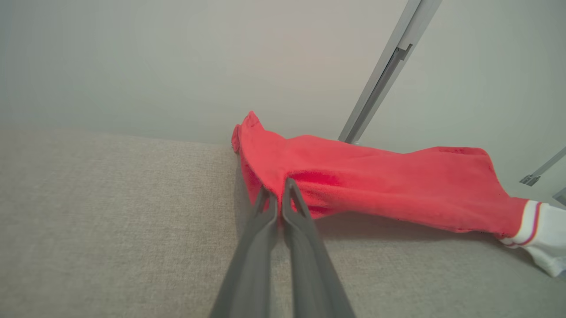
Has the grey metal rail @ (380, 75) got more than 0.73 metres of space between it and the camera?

no

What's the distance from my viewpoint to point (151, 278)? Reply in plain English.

Roughly 0.121 metres.

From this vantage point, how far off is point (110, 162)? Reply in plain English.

Close to 0.182 metres.

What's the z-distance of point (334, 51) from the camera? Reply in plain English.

I'd say 0.454 metres.

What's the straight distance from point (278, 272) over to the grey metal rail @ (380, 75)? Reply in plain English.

About 0.536 metres.

